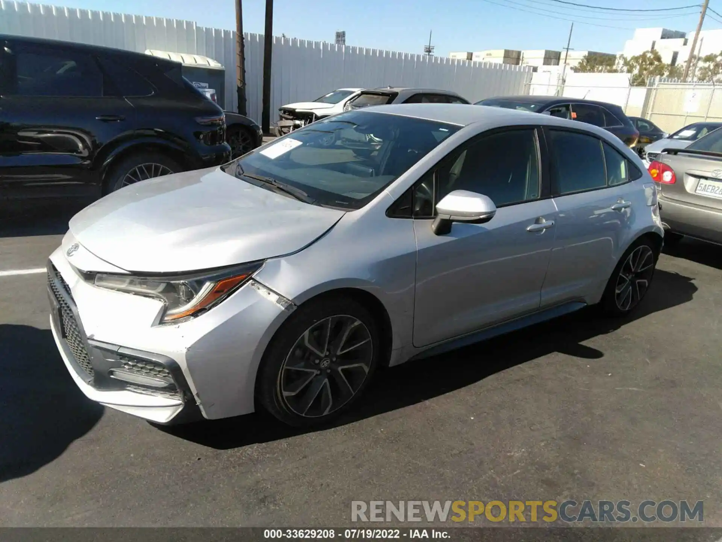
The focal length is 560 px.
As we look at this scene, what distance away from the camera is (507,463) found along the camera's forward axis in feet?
9.27

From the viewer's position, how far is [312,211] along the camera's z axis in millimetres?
2922

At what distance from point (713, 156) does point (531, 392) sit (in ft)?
13.7

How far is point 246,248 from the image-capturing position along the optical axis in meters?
2.54

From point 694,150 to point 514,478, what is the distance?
521 cm

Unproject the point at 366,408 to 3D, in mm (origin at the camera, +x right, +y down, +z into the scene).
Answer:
(33, 776, 3158)

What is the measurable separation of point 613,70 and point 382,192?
231 ft

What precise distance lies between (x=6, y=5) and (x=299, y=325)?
49.6 ft

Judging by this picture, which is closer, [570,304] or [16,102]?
[570,304]

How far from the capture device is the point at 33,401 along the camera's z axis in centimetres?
298

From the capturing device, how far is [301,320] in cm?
262

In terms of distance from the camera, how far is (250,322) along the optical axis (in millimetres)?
2461

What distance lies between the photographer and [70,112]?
5477 millimetres

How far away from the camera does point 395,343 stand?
10.1ft

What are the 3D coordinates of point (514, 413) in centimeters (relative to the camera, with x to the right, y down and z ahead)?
(90, 83, 326)

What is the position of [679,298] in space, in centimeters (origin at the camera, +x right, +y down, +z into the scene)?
(308, 26, 541)

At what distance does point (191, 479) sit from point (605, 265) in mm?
3292

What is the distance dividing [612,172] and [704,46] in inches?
3195

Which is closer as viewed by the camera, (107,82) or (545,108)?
(107,82)

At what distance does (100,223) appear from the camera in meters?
2.90

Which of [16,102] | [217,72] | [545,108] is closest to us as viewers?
[16,102]

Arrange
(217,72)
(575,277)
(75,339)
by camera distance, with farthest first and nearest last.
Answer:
(217,72), (575,277), (75,339)

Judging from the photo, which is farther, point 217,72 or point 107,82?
point 217,72
